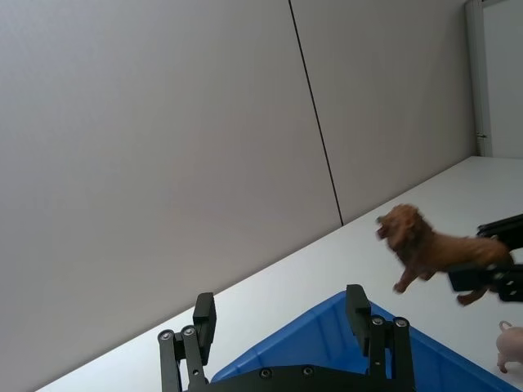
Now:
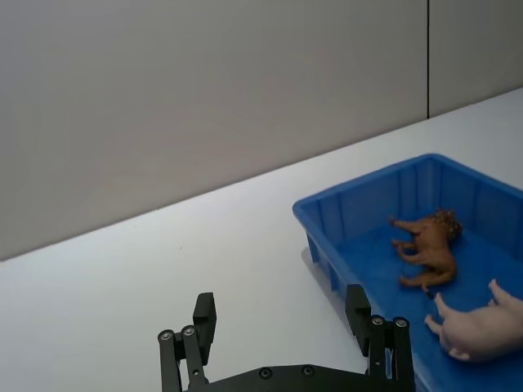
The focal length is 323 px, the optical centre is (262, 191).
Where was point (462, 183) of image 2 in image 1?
hidden
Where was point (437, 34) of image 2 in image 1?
[334, 153]
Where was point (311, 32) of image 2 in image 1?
[219, 166]
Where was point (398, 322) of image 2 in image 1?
on the gripper
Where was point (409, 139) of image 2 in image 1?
[329, 251]
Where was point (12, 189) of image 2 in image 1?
out of view
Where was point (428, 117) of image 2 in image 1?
[342, 223]
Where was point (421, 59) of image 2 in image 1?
[325, 175]
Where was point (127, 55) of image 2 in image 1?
[16, 215]
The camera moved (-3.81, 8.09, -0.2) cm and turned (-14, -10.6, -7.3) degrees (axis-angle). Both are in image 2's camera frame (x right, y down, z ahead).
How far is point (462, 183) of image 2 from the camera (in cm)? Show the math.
In image 1: hidden, so can't triangulate
Depth by eye ≈ 31.9 cm
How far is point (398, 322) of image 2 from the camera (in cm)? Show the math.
In image 1: it moves with the camera, so can't triangulate
Depth by eye ≈ 15.2 cm
